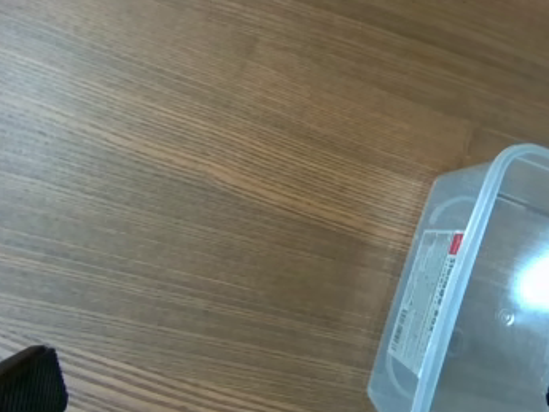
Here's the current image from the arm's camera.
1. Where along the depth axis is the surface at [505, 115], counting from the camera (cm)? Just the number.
36.1
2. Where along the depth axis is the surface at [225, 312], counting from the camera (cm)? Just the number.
33.7
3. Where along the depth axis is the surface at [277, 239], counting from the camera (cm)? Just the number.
34.1
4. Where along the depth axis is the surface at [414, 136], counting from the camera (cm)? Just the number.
35.3
